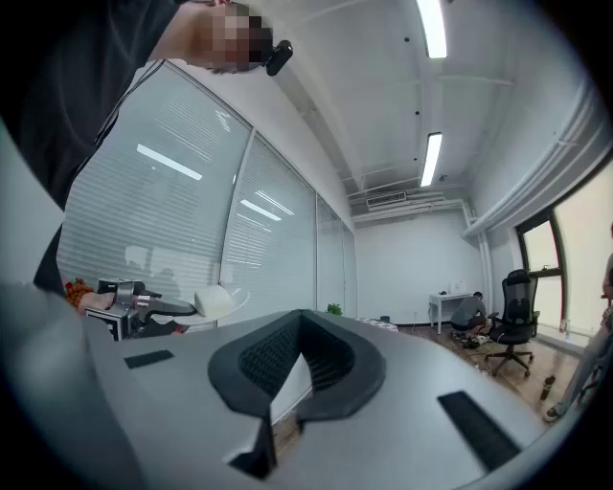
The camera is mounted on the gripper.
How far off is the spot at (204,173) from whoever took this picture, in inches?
It's about 26.5 inches away.
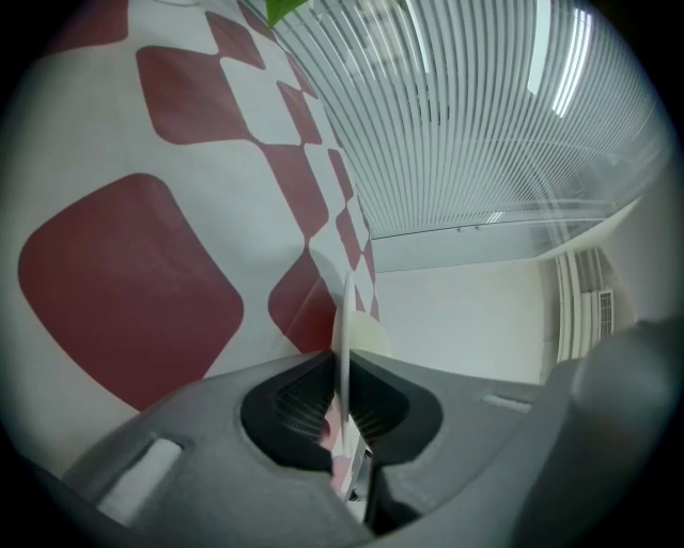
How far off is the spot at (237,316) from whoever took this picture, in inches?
It's about 2.9 inches away.
